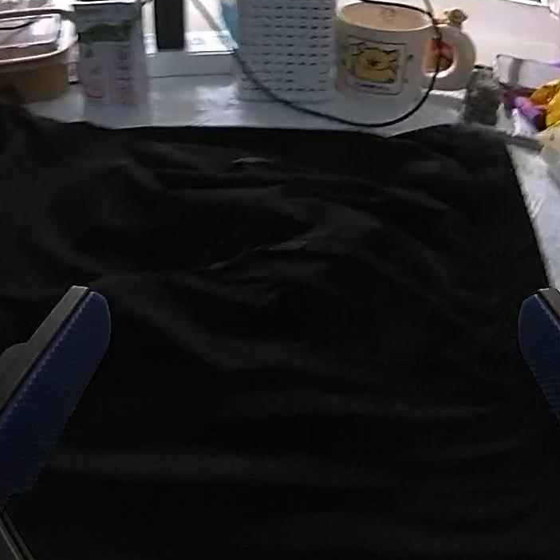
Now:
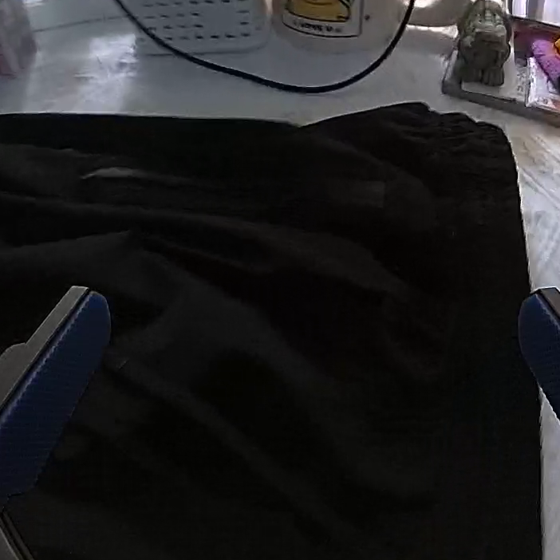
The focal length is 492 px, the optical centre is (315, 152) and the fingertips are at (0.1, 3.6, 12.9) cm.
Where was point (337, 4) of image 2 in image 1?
[388, 70]
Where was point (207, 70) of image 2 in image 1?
[295, 111]
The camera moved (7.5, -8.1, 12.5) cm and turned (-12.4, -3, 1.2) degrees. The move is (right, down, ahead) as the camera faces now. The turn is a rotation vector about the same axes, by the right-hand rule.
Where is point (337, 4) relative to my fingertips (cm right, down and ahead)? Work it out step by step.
Match in image 1: (388, 70)
Lens distortion: small
Corrected for the turn = (388, 70) rotated by (12.4, 3, -1.2) degrees = (417, -49)
Shift in x = 417 - 337 = 80 px
Pixels from centre = 417 - 315 = 102 px
Depth = (focal length × move right - pixels from centre × move ahead) / shift = (492 × 7.5 - 102 × 12.5) / 80 = (3690 - 1275) / 80 = 2415 / 80 = 30.2 cm
Right of the camera ≈ 1.4 cm
Down from the camera ≈ -9.3 cm
From the fingertips = (right, down, depth) - fingertips = (1.4, -9.3, 30.2) - (0.1, 3.6, 12.9) = (1.3, -12.9, 17.3) cm
Between the fingers? no
